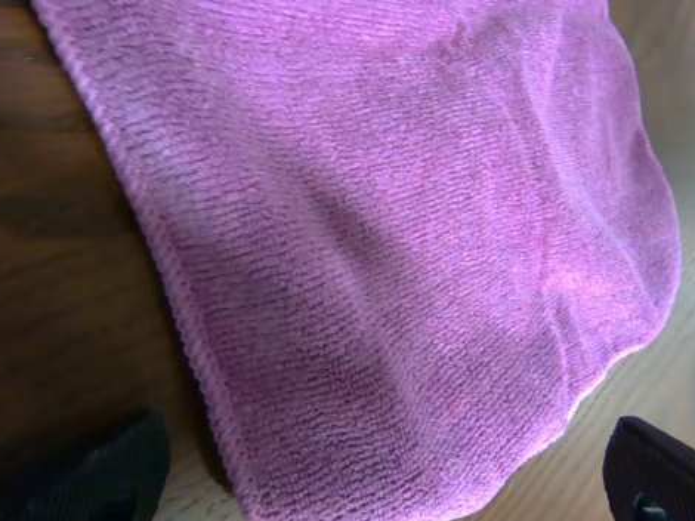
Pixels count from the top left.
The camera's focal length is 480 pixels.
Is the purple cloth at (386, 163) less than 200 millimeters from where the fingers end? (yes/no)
Yes
